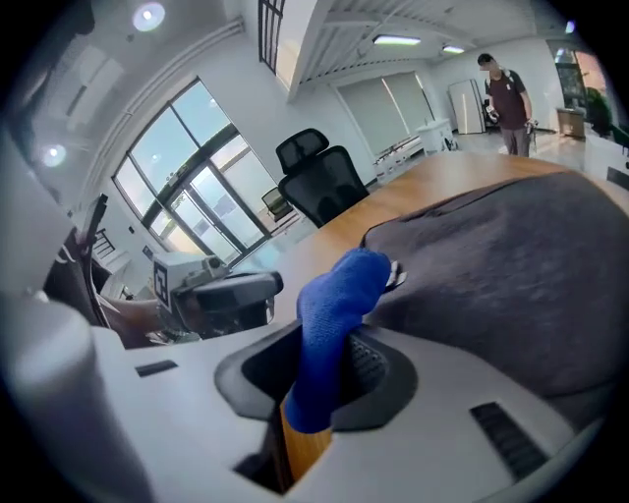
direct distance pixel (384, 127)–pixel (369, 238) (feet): 15.4
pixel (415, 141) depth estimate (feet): 10.5
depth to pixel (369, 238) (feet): 0.8
